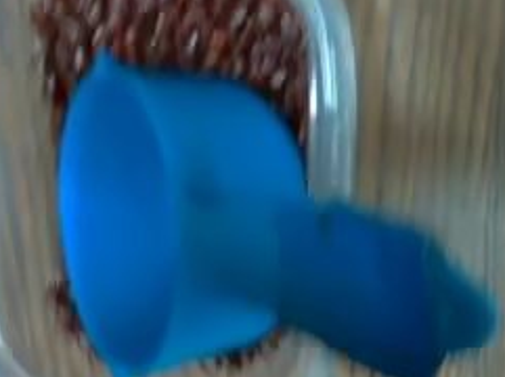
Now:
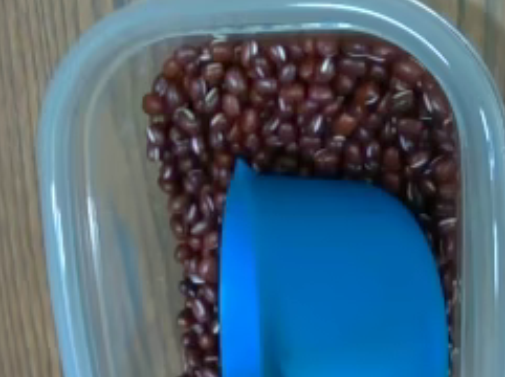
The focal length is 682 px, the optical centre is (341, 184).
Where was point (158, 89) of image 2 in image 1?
[45, 2]
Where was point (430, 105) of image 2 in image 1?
[290, 29]
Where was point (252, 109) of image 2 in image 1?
[133, 24]
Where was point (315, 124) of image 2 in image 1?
[190, 40]
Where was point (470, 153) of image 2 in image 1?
[316, 56]
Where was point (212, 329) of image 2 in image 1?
hidden
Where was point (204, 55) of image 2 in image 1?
out of view
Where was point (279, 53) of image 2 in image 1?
out of view
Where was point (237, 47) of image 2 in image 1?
out of view
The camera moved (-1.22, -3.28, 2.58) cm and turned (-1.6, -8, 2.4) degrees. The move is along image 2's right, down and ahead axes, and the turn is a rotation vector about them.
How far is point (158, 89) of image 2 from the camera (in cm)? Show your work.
Match in image 1: (45, 2)
Lens distortion: small
Corrected for the turn = (45, 2) rotated by (1.6, 8, -2.4) degrees = (143, 1)
Parallax in y = 1 - 89 = -88 px
Pixels from centre = 1 - 184 = -183 px
Depth = (focal length · move down - pixels from centre · move ahead) / parallax = (682 · (-3.28) - (-183) · 2.58) / (-88) = (-2236.96 - (-472.14)) / (-88) = -1764.82 / (-88) = 20.1 cm
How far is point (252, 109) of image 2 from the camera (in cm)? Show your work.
Match in image 1: (133, 24)
Lens distortion: small
Corrected for the turn = (133, 24) rotated by (1.6, 8, -2.4) degrees = (226, 16)
Parallax in y = 16 - 109 = -93 px
Pixels from centre = 16 - 184 = -168 px
Depth = (focal length · move down - pixels from centre · move ahead) / parallax = (682 · (-3.28) - (-168) · 2.58) / (-93) = (-2236.96 - (-433.44)) / (-93) = -1803.52 / (-93) = 19.4 cm
